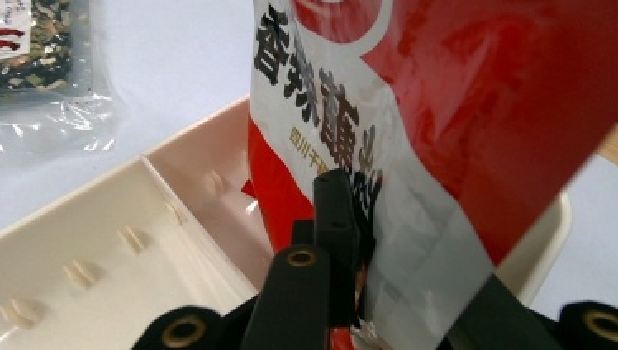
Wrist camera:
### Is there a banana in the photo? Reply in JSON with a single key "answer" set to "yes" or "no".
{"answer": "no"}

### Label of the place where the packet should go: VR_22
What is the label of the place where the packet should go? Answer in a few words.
VR_22

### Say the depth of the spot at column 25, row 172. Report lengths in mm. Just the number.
211

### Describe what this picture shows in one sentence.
A black gripper holds a red and white packet with Chinese writing over a cream divided tray, with a clear packet lying on the pale surface nearby.

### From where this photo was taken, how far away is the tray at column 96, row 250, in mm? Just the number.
169

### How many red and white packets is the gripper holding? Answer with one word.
One

